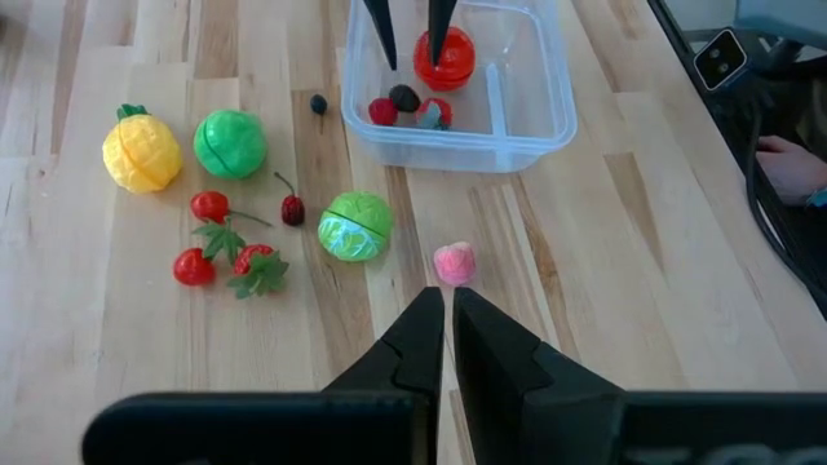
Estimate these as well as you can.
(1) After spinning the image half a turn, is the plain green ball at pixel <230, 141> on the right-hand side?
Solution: yes
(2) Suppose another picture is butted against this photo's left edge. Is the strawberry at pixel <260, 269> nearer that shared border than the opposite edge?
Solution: yes
